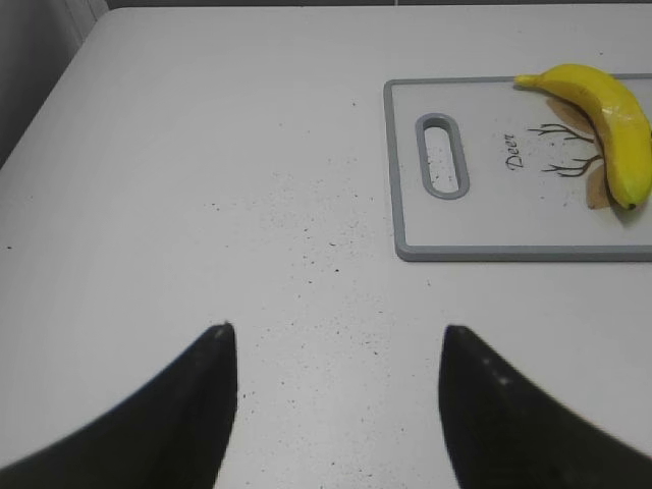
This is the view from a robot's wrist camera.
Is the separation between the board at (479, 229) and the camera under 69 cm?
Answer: Yes
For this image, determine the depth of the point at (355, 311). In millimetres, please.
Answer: 369 mm
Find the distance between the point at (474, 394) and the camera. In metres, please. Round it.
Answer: 0.11 m
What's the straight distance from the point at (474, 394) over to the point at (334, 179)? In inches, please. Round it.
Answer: 14 in
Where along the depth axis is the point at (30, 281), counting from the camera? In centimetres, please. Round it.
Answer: 40 cm
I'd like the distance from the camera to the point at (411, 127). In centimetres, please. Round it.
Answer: 49 cm
